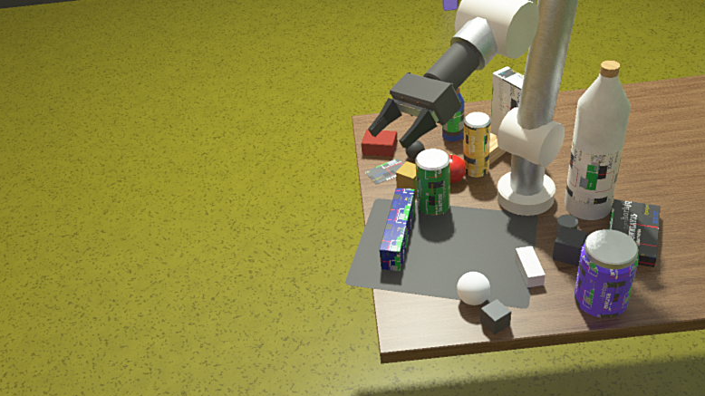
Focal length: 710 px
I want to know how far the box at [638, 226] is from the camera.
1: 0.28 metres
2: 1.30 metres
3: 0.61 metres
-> 2
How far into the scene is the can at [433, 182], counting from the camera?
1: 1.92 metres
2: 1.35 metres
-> 2
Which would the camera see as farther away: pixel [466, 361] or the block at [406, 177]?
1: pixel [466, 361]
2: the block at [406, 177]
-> 1
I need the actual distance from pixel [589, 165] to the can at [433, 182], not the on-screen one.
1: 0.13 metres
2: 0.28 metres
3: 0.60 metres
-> 2
